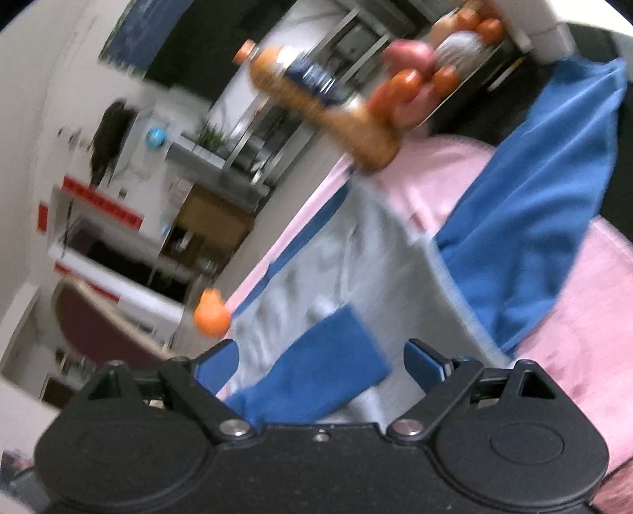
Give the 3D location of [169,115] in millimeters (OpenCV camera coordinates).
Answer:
(-1311, -1357, 2021)

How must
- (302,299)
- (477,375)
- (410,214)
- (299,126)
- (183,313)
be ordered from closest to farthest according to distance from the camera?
(477,375)
(410,214)
(302,299)
(299,126)
(183,313)

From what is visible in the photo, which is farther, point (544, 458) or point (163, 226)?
point (163, 226)

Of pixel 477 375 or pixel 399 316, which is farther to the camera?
pixel 399 316

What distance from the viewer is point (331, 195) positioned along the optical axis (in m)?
0.565

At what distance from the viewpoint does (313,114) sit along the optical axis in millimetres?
392

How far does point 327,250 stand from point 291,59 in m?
0.304

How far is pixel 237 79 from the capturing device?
1928mm

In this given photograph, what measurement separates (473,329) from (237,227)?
96.74 inches

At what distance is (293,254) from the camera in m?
0.587

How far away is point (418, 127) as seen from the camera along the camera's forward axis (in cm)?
37.2

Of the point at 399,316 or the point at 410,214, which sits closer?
the point at 399,316

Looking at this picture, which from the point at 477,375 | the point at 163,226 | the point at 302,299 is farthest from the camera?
the point at 163,226

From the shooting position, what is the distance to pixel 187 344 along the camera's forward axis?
291.6 centimetres

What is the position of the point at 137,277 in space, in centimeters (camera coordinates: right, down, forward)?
(-276.7, 5.9, 379.2)

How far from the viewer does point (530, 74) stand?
26.1cm

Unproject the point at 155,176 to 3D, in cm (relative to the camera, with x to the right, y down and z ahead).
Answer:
(-156.7, -91.2, 234.5)

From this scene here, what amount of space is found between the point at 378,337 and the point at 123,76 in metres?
2.832

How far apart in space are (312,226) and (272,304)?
168mm

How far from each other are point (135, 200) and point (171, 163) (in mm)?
706

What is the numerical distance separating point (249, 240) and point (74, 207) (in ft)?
7.997

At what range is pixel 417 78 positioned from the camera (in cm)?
33.3

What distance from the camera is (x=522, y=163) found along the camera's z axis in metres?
0.231
